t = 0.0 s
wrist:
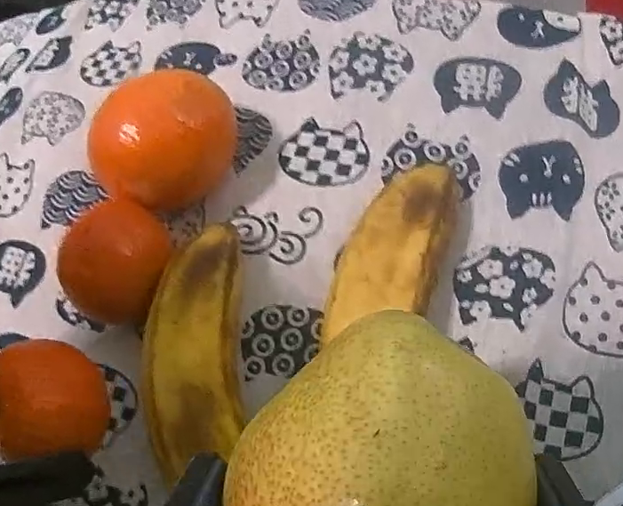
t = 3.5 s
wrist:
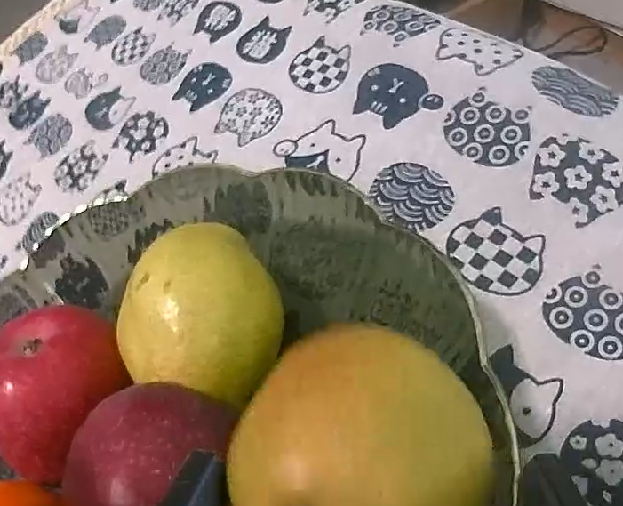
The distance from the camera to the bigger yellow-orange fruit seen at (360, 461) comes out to 9.7 cm.
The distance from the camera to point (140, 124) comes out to 33.0 cm.
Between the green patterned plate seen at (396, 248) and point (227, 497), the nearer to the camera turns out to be point (227, 497).
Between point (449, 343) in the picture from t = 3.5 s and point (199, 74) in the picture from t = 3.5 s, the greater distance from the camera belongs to point (199, 74) in the picture from t = 3.5 s.
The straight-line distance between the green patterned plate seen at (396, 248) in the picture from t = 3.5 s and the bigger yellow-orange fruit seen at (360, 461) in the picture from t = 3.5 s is 8.7 cm.
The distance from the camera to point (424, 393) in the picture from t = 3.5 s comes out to 10.7 cm.
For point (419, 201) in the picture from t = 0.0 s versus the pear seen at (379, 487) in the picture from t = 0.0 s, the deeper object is point (419, 201) in the picture from t = 0.0 s.
